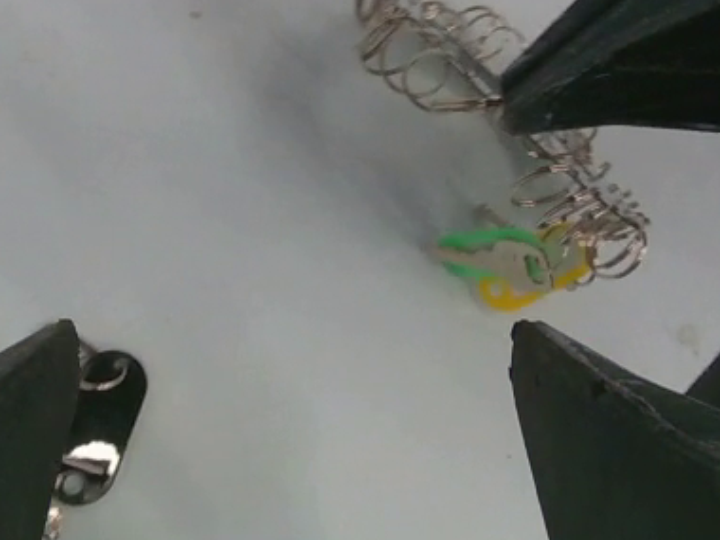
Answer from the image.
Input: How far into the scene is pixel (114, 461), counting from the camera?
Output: I'd estimate 224 millimeters.
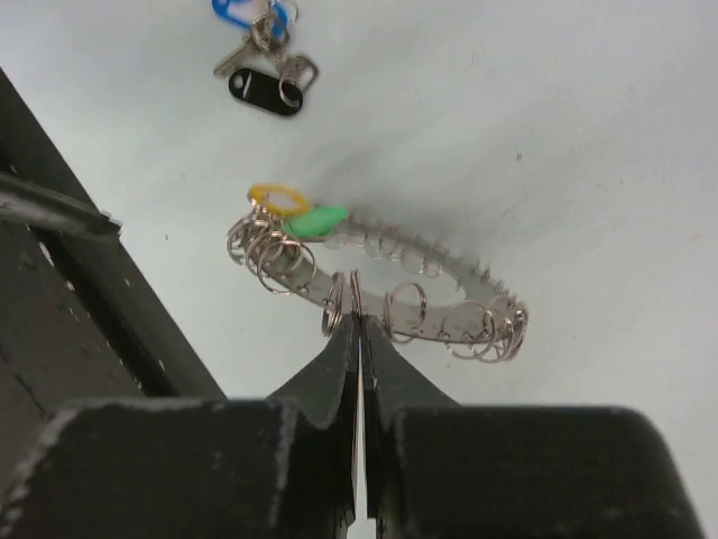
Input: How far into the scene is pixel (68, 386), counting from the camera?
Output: I'd estimate 282 millimeters.
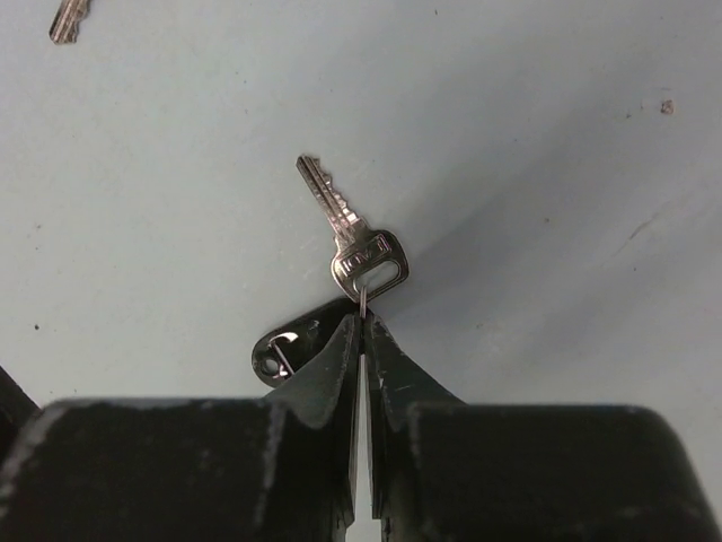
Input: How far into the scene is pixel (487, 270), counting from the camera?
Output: I'd estimate 147 millimeters.
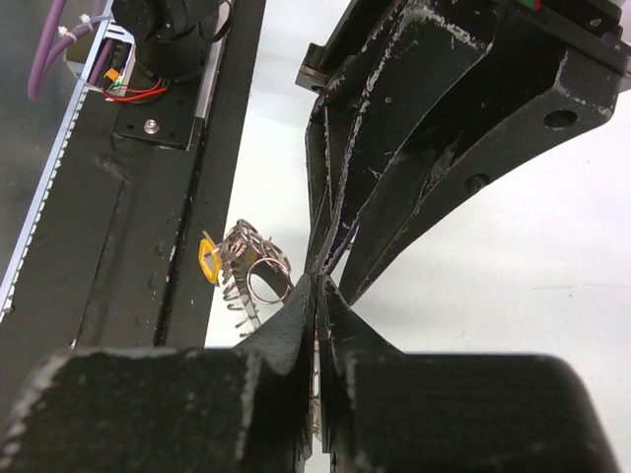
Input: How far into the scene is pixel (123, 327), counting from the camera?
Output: I'd estimate 330 millimeters.
